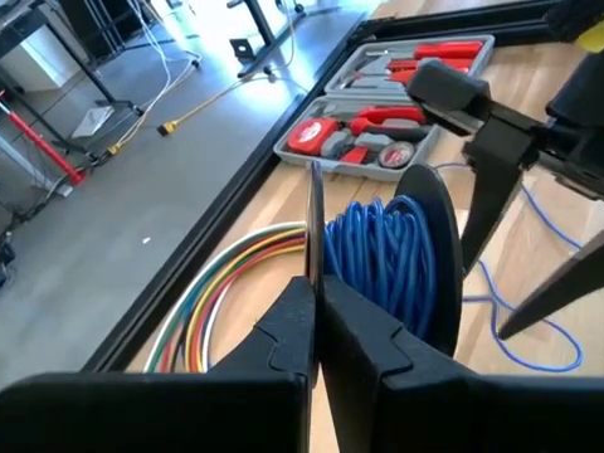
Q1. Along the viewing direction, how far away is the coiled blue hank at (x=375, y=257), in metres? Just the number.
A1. 0.121

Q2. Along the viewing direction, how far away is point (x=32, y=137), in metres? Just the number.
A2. 2.661

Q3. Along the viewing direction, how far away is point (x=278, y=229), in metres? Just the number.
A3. 0.475

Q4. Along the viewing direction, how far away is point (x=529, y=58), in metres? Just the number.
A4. 0.526

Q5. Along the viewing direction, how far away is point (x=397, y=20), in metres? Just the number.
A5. 0.686

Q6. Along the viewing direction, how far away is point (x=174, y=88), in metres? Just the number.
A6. 3.369

